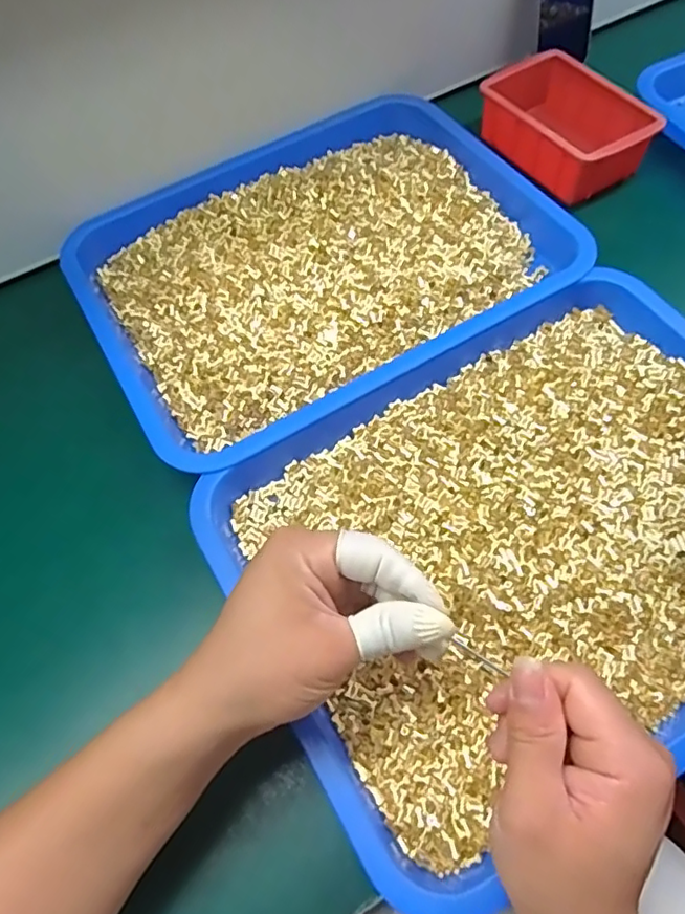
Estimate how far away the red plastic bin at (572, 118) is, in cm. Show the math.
Endpoints: (489, 77), (633, 173)
Physical size ~ 16.5 cm
Size in pixels = sqrt((633 - 489)**2 + (173 - 77)**2) = 173 px
Focal length ~ 610 px
Distance from the camera = focal length * physical size / size in pixels = 610 * 16.5 / 173 = 58.2 cm
